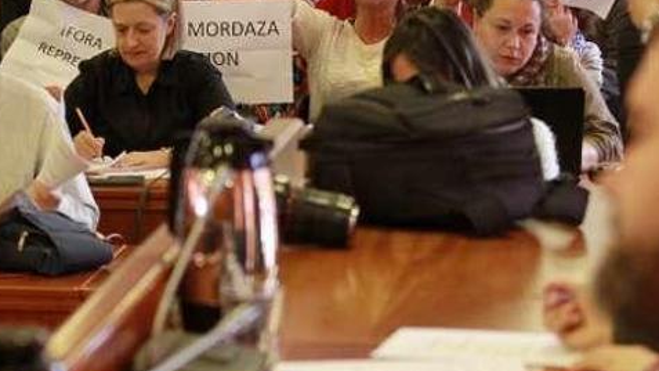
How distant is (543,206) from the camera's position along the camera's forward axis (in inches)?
260

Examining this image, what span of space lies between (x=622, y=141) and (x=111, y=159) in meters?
1.45

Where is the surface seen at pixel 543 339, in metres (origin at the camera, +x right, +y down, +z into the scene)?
(0.29, 0.21, 4.62)

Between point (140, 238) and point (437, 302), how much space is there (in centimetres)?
353

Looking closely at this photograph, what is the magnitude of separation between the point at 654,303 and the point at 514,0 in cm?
683

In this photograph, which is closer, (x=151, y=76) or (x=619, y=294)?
(x=619, y=294)

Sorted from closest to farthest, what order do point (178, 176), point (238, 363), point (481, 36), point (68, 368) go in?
point (68, 368)
point (238, 363)
point (178, 176)
point (481, 36)

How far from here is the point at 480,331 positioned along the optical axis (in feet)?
15.4

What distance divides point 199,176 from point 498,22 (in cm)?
529

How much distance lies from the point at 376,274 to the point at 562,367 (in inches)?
45.0

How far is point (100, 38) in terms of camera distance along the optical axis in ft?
36.7

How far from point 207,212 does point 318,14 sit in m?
6.85

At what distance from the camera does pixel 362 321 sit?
4.78 m

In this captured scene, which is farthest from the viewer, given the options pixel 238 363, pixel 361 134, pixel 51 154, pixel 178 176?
pixel 51 154

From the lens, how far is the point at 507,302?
16.9 feet

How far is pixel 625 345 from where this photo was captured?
4.19 metres

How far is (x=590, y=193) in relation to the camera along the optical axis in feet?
22.7

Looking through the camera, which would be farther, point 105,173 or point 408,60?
point 105,173

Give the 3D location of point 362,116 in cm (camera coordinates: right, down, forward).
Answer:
(6, -13, 639)

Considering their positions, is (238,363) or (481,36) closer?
(238,363)

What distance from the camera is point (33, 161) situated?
800 centimetres

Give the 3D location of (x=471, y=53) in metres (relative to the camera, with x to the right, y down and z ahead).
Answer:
(0.30, -0.28, 7.21)

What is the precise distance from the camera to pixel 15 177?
8008 millimetres
